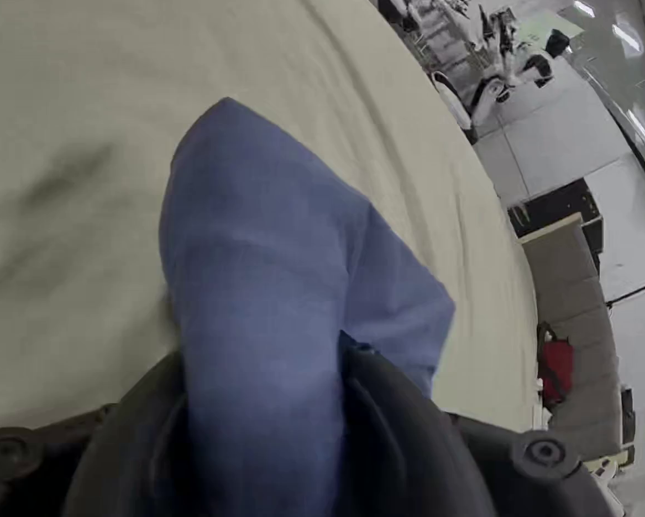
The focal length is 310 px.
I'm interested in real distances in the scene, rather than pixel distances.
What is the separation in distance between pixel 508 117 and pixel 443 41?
1.345 metres

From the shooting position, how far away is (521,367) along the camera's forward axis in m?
0.754

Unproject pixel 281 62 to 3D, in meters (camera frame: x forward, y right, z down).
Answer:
(0.249, -0.035, -0.180)

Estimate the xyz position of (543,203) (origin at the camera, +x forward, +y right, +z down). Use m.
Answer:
(3.957, 3.314, -0.631)

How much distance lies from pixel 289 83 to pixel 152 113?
140 mm

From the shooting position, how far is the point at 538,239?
56.95 inches

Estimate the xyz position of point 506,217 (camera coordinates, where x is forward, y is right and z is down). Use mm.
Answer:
(1277, 838, -146)

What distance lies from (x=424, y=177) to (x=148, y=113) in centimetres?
39.8

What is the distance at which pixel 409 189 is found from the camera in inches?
14.99

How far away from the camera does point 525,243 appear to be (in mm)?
1489

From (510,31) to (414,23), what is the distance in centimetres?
264.0

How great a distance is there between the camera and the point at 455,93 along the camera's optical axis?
92.68 inches

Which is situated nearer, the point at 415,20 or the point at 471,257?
the point at 471,257

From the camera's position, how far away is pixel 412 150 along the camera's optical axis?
44.7 centimetres

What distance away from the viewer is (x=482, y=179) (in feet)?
3.317

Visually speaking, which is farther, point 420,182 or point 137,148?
point 420,182

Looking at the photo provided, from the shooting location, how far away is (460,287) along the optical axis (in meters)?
0.448

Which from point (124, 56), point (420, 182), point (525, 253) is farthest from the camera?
point (525, 253)

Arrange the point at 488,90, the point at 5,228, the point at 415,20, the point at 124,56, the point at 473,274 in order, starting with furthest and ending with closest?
the point at 415,20 > the point at 488,90 > the point at 473,274 > the point at 124,56 > the point at 5,228

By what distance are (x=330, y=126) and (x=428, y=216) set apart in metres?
0.198

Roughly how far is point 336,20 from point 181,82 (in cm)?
38.6

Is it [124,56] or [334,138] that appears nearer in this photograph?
[124,56]

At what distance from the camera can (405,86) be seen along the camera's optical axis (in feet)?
1.898
